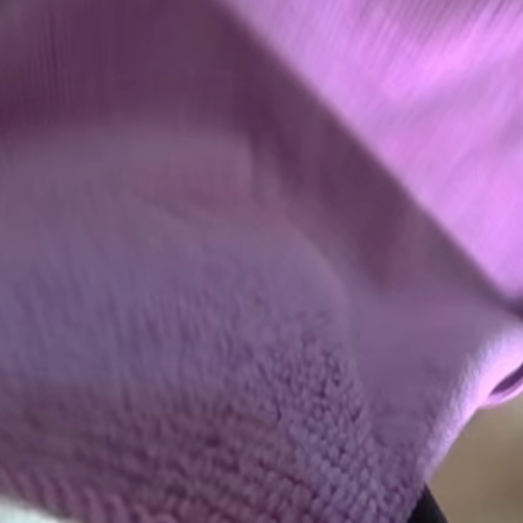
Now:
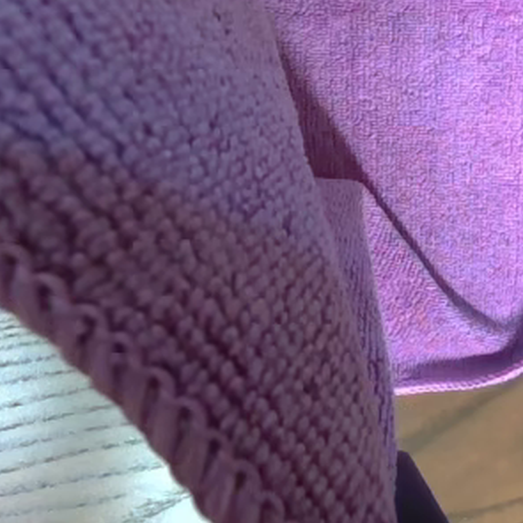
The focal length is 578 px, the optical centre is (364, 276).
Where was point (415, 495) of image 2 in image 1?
on the gripper
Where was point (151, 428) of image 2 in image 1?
on the gripper
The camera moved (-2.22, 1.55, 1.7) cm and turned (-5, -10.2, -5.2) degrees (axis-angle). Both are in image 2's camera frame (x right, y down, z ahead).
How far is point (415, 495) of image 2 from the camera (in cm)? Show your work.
In image 1: it moves with the camera, so can't triangulate
Depth ≈ 7.7 cm
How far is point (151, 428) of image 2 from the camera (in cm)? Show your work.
In image 1: it moves with the camera, so can't triangulate
Depth ≈ 6.0 cm
